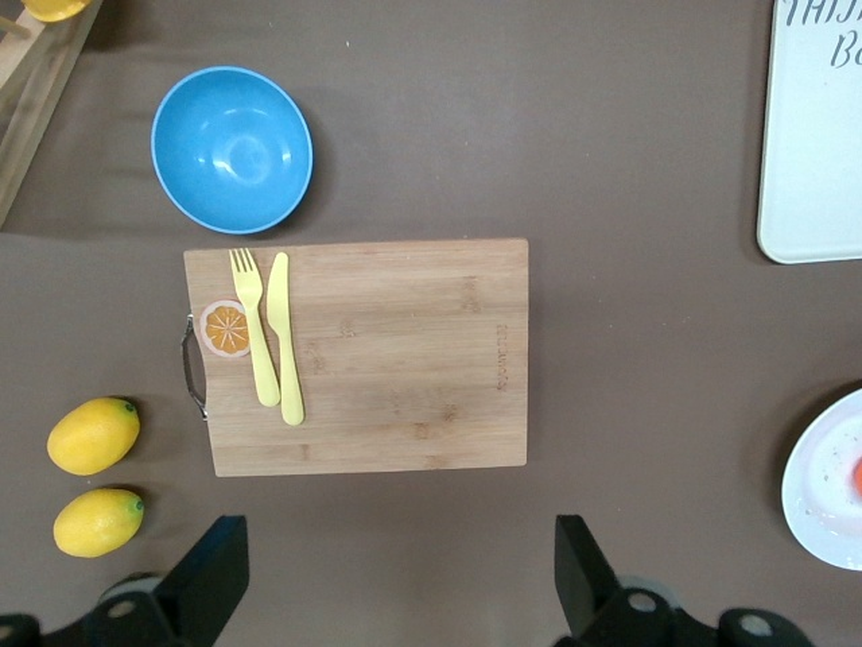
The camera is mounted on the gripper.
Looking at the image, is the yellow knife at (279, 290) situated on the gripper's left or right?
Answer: left
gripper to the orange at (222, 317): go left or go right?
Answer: left
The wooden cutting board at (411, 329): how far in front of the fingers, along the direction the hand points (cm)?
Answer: 35.6
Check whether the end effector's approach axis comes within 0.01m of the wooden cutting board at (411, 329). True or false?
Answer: false
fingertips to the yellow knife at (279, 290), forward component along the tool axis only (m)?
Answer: 0.345
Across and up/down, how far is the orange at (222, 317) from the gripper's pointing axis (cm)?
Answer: left: 19.7, up: 4.4
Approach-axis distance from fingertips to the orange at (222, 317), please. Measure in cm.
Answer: 34.7
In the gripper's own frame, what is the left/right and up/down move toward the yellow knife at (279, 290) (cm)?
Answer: left: 14.0, up: 7.0
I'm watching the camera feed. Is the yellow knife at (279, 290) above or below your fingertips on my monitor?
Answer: above
